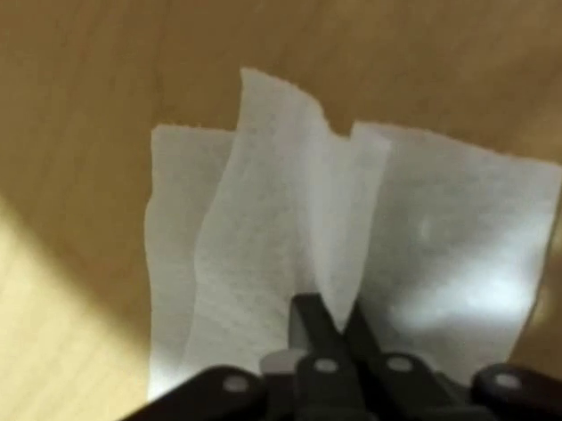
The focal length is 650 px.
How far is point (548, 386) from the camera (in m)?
0.118
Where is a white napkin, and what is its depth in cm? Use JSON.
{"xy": [388, 216], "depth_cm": 16.1}
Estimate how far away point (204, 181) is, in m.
0.191
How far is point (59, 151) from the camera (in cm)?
23.0
